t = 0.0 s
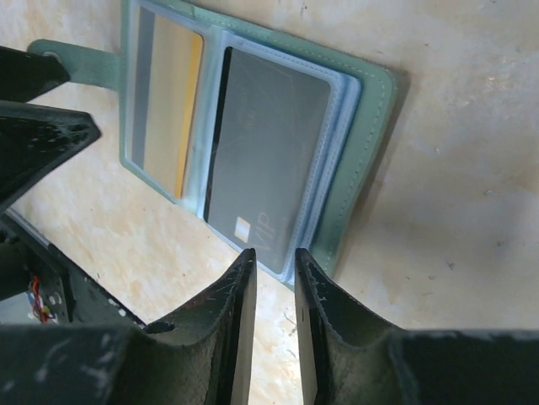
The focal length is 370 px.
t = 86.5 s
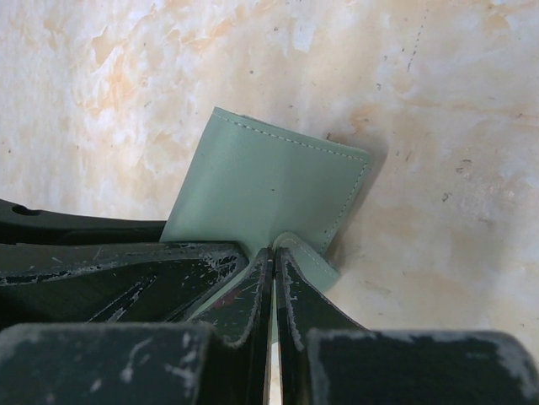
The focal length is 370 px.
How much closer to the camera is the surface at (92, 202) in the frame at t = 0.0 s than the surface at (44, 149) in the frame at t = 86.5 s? 0.112 m.
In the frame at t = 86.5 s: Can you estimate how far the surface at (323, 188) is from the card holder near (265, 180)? 0.025 m.
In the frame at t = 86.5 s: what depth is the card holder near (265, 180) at 0.139 m.
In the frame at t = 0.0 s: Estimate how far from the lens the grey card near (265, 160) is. 0.152 m.
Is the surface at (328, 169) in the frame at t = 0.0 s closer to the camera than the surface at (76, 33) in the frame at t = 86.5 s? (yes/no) Yes.
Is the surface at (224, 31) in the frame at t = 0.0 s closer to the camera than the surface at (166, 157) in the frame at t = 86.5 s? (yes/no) Yes.
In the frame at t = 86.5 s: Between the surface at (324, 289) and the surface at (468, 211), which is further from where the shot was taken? The surface at (324, 289).
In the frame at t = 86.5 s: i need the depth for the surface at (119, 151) 0.303 m.
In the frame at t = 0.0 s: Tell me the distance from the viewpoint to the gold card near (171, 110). 0.184 m.
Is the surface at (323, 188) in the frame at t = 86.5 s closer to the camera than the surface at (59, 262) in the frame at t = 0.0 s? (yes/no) Yes.
